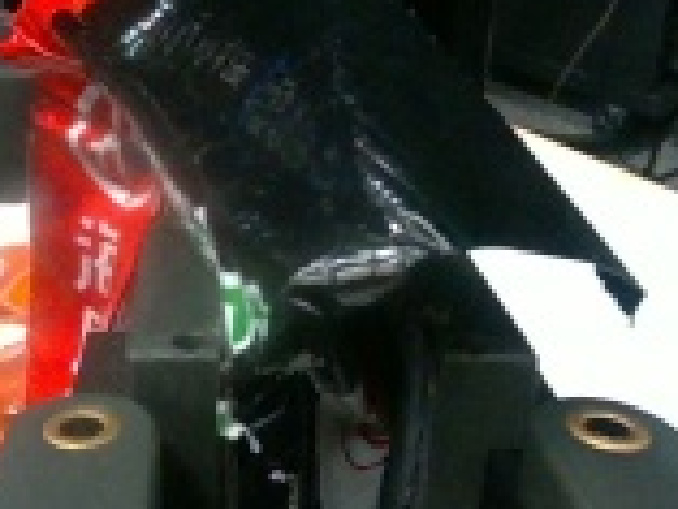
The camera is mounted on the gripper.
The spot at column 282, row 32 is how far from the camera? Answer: roughly 108 millimetres
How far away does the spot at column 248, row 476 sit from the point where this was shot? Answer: roughly 83 millimetres
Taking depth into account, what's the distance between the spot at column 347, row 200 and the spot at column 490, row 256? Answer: roughly 14 millimetres
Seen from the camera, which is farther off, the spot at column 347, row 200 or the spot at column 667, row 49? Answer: the spot at column 667, row 49
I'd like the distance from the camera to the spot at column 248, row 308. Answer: roughly 81 millimetres
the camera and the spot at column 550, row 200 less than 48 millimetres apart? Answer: no
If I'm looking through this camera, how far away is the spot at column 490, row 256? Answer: roughly 90 millimetres
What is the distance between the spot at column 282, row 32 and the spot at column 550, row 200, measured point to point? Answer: roughly 35 millimetres
